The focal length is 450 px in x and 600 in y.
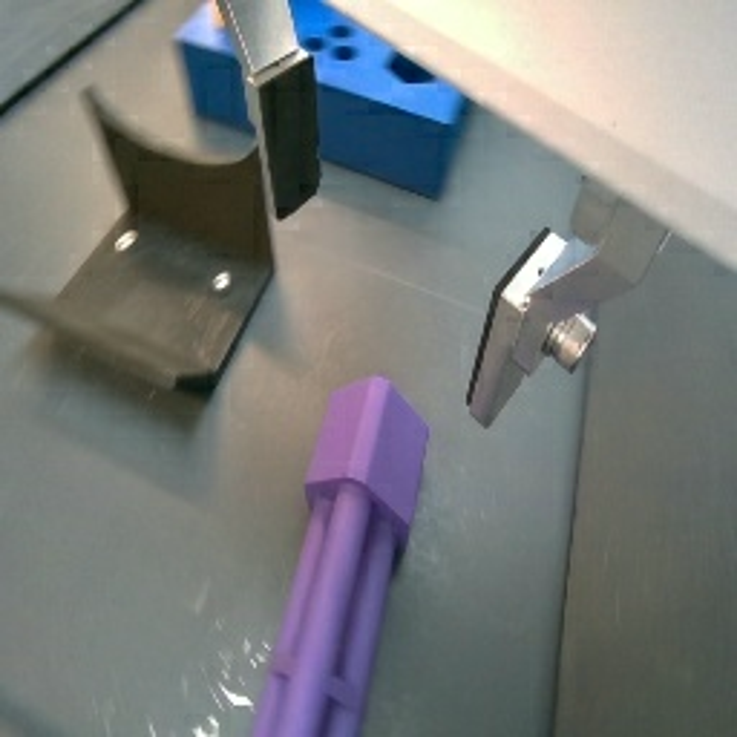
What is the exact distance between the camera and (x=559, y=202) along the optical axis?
351mm

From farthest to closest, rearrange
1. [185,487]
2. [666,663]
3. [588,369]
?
[588,369] → [185,487] → [666,663]

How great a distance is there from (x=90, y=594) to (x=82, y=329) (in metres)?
0.102

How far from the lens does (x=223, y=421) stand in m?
0.257

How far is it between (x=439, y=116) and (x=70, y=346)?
0.878 feet

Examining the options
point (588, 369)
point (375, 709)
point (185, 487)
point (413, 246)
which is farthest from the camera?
point (413, 246)

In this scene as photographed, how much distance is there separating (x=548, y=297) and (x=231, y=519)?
184 mm

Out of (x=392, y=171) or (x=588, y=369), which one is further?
(x=392, y=171)

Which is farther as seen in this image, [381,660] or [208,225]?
[208,225]

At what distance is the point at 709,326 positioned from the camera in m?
0.224

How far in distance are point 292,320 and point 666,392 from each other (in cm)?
21.2

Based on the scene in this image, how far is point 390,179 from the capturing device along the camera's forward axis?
35.4 cm

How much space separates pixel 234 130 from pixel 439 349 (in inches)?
9.30

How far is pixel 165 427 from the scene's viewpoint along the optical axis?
255 mm

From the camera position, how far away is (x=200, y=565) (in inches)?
8.69

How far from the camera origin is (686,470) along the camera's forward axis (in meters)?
0.197

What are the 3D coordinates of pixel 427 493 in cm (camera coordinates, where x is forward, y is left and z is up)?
(24.0, -3.6, -5.0)

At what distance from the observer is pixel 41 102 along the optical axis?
39.8 centimetres

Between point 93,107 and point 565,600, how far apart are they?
0.339m

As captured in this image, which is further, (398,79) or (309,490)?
(398,79)

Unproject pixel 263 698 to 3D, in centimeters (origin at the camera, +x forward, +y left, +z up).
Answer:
(18.2, 3.9, -10.1)

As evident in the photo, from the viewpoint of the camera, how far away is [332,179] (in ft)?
1.171

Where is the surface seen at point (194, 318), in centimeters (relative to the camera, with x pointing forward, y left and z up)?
(28.1, 10.4, 2.4)
